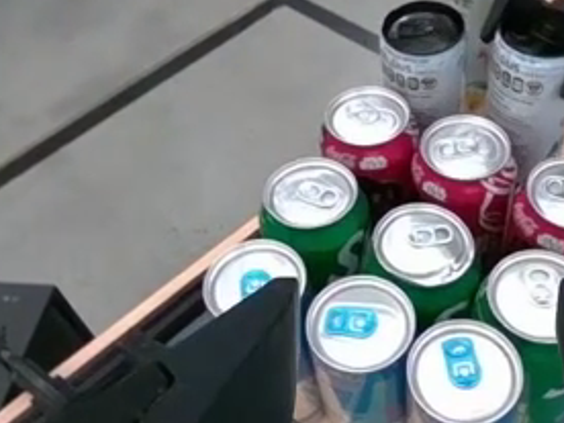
Question: Report the depth value at the surface at <223, 70>. Round it.
Answer: 1.9 meters

Question: How far is the surface at <205, 240> from me, looking through this camera? Round it.
Answer: 1.6 meters

Question: Could you work out the distance between the surface at <164, 54> and the surface at <82, 1>? Round it.
Answer: 0.5 meters

